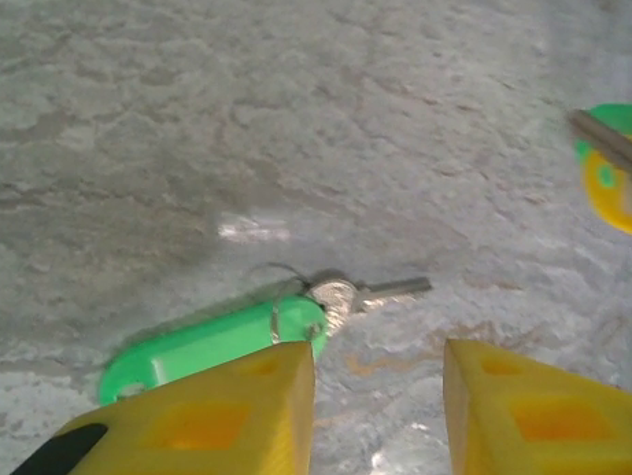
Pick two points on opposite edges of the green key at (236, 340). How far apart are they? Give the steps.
Physical size ≈ 4.7 cm
Edge pixels: (104, 370), (325, 321)
Size in pixels = √((325 - 104)² + (370 - 321)²) = 226 px
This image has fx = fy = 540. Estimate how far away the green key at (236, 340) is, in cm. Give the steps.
Distance = focal length · physical size / size in pixels = 540 · 4.7 / 226 = 11.2 cm
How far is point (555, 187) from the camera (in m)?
0.16
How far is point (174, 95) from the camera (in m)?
0.10
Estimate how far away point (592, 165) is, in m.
0.13
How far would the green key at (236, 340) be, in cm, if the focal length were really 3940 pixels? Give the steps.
Distance = focal length · physical size / size in pixels = 3940 · 4.7 / 226 = 81.9 cm
